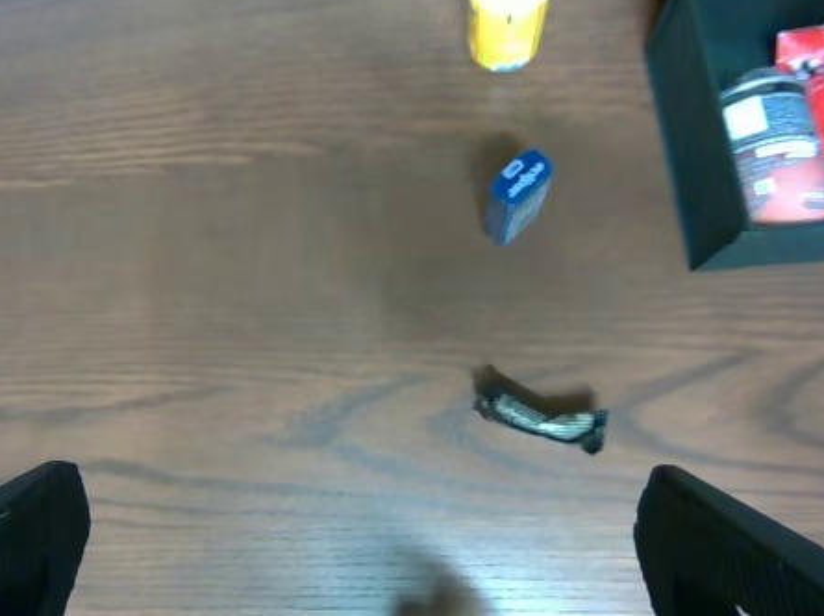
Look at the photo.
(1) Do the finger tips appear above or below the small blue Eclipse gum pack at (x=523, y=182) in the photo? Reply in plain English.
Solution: In the photo, the finger tips are below the small blue Eclipse gum pack at (x=523, y=182).
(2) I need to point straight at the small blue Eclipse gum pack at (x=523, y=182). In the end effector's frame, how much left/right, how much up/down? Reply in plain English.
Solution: It's 4.0 inches right and 1.3 inches down in the gripper's frame.
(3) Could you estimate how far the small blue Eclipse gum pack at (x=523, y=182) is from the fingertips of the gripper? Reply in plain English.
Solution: I estimate 12.0 inches.
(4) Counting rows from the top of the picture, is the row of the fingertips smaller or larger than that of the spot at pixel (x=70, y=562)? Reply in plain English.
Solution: The row number is smaller for the fingertips.
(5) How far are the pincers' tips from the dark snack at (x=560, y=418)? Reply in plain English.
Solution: 12.1 inches away.
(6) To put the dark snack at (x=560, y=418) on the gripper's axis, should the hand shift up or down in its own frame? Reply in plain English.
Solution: For pointing at the dark snack at (x=560, y=418), the required vertical shift in gripper coordinates is down.
